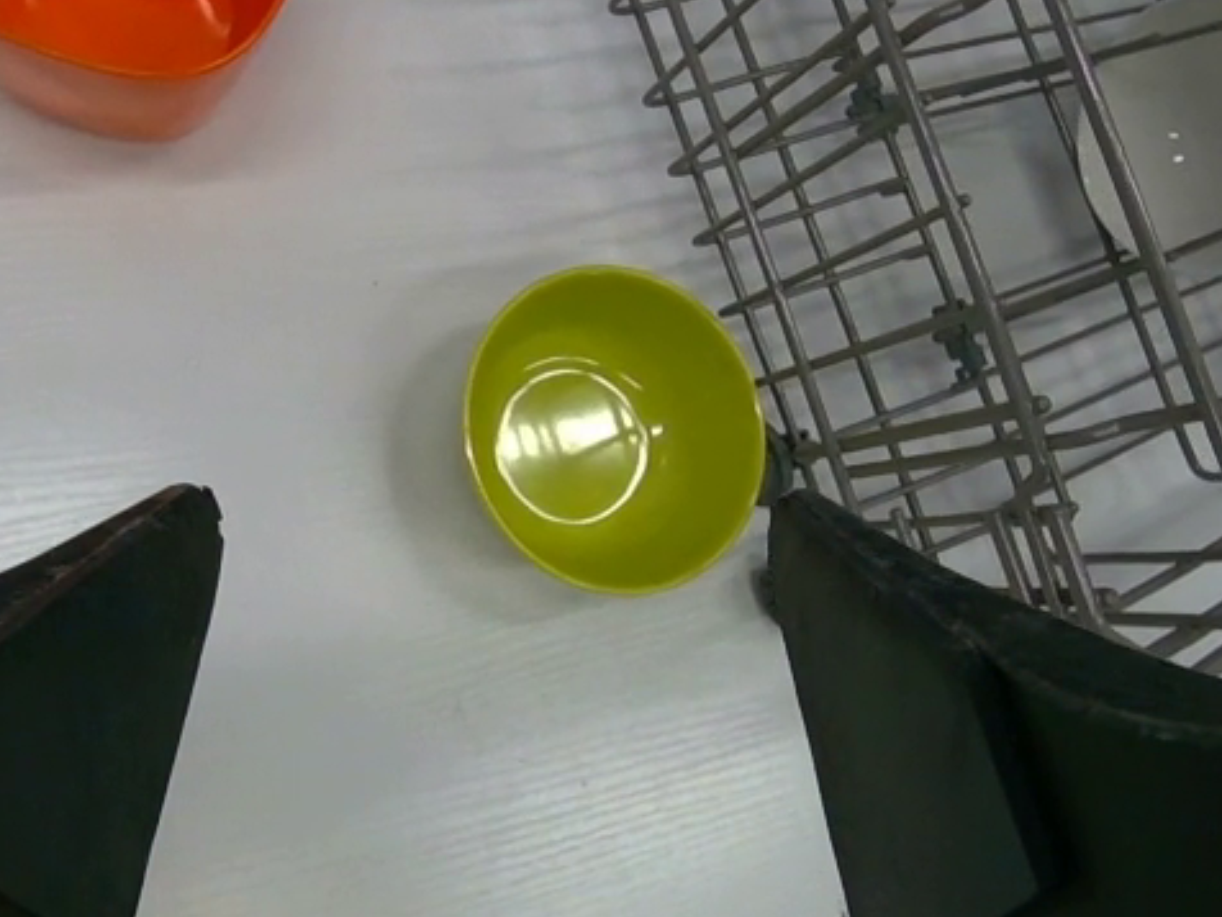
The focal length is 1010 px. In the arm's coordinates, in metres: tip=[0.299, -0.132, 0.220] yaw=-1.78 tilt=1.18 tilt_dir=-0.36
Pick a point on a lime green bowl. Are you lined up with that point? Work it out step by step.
Lime green bowl: at (612, 396)
Where the gripper would land if lowered straight down: (302, 597)
Offset right in the image ≈ 0.111 m
Offset up in the image ≈ 0.078 m
Image right, in the arm's axes = (cos(yaw), sin(yaw)) = (cos(-1.78), sin(-1.78)) = (-0.208, -0.978)
Image up, in the arm's axes = (-sin(yaw), cos(yaw)) = (0.978, -0.208)
Move = offset right * image right + offset up * image up = 0.111 * (-0.208, -0.978) + 0.078 * (0.978, -0.208) = (0.053, -0.125) m
New position = tip + move = (0.299, -0.132) + (0.053, -0.125) = (0.352, -0.257) m
Length of the move = sqrt(0.053^2 + (-0.125)^2) = 0.136 m
Lined up (within 0.02 m)? 0.136 >= 0.02, so no
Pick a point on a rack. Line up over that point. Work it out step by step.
Rack: at (879, 29)
Where the gripper would land if lowered straight down: (302, 597)
Offset right in the image ≈ 0.123 m
Offset up in the image ≈ 0.143 m
Image right, in the arm's axes = (cos(yaw), sin(yaw)) = (cos(-1.78), sin(-1.78)) = (-0.208, -0.978)
Image up, in the arm's axes = (-sin(yaw), cos(yaw)) = (0.978, -0.208)
Move = offset right * image right + offset up * image up = 0.123 * (-0.208, -0.978) + 0.143 * (0.978, -0.208) = (0.114, -0.150) m
New position = tip + move = (0.299, -0.132) + (0.114, -0.150) = (0.413, -0.282) m
Length of the move = sqrt(0.114^2 + (-0.150)^2) = 0.188 m
Lined up already (within 0.02 m)? 0.188 >= 0.02, so no
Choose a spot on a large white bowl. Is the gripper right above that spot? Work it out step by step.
Large white bowl: at (1200, 132)
Where the gripper would land if lowered straight down: (302, 597)
Offset right in the image ≈ 0.343 m
Offset up in the image ≈ 0.190 m
Image right, in the arm's axes = (cos(yaw), sin(yaw)) = (cos(-1.78), sin(-1.78)) = (-0.208, -0.978)
Image up, in the arm's axes = (-sin(yaw), cos(yaw)) = (0.978, -0.208)
Move = offset right * image right + offset up * image up = 0.343 * (-0.208, -0.978) + 0.190 * (0.978, -0.208) = (0.114, -0.375) m
New position = tip + move = (0.299, -0.132) + (0.114, -0.375) = (0.413, -0.507) m
Length of the move = sqrt(0.114^2 + (-0.375)^2) = 0.392 m
Lined up (within 0.02 m)? 0.392 >= 0.02, so no
